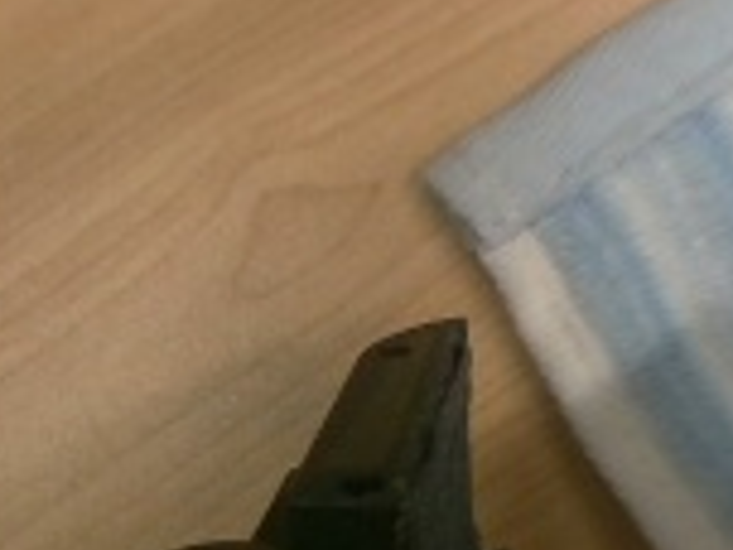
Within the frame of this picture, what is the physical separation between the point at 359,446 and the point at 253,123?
65 mm

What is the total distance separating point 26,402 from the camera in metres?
0.133

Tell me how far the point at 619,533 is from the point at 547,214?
40 millimetres

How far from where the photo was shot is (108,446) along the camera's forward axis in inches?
5.13

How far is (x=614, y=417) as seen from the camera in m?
0.122

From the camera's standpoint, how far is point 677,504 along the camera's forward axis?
11.9 cm

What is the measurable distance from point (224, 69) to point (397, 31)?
2.2 centimetres

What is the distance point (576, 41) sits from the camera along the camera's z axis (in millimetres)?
133

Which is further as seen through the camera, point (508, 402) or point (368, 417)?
point (508, 402)

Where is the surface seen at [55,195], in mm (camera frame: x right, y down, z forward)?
(-37, -9, 138)

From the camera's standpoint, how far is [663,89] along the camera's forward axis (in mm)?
130

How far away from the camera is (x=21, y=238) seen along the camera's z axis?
137mm

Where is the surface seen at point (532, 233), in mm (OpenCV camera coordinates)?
(21, -5, 128)

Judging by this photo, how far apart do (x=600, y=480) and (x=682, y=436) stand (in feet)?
0.037

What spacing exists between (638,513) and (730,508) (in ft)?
0.036

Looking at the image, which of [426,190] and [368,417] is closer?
[368,417]

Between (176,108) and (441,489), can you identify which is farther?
(176,108)

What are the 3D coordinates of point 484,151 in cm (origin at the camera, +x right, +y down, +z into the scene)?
(1.5, -1.5, 13.1)

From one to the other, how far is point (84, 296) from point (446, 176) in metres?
0.046

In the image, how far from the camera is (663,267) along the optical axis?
0.125 meters

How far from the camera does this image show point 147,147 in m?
0.137
